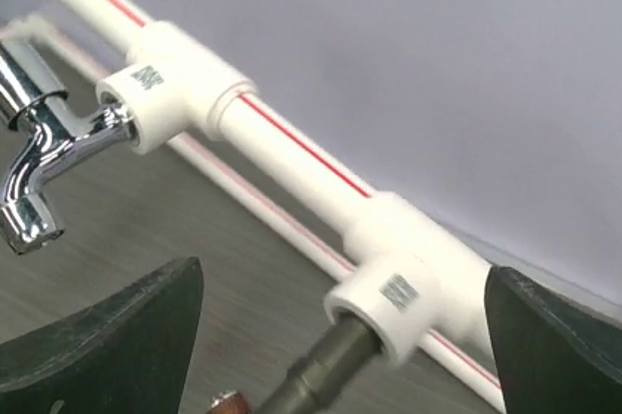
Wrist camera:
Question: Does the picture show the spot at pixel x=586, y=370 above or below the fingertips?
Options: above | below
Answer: below

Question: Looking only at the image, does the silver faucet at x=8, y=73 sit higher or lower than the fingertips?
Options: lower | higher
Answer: higher

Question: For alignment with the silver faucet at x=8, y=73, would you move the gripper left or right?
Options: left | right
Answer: left

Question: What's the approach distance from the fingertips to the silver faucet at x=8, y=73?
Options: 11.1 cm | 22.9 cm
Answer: 11.1 cm

